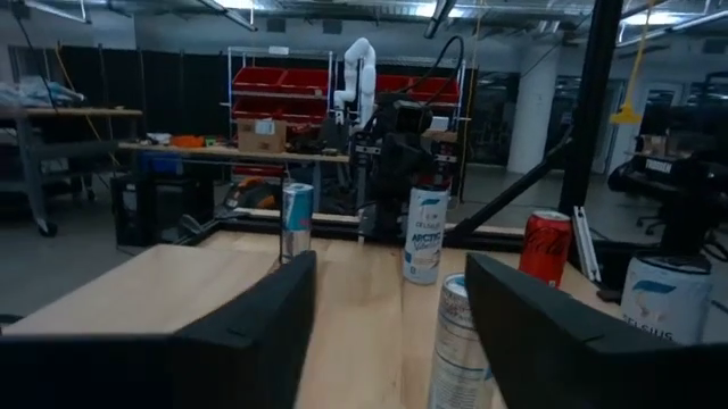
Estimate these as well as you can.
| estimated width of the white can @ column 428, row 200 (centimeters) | 5.5 |
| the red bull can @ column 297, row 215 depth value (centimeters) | 62.0 |
